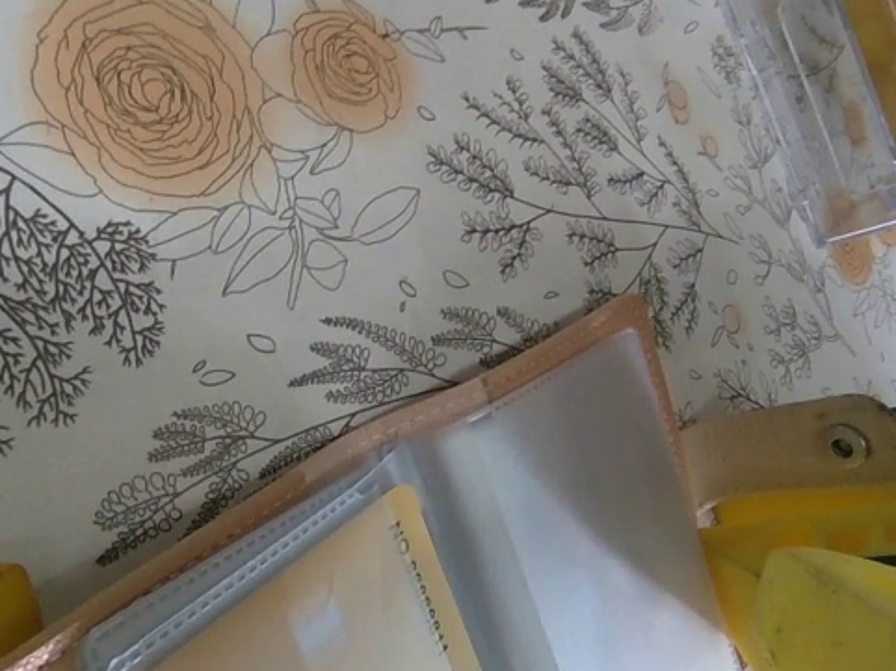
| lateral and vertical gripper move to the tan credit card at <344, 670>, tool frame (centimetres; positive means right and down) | [-0.8, 2.6] |
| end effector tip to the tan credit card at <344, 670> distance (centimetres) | 2.9 |
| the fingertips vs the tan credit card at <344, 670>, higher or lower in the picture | higher |
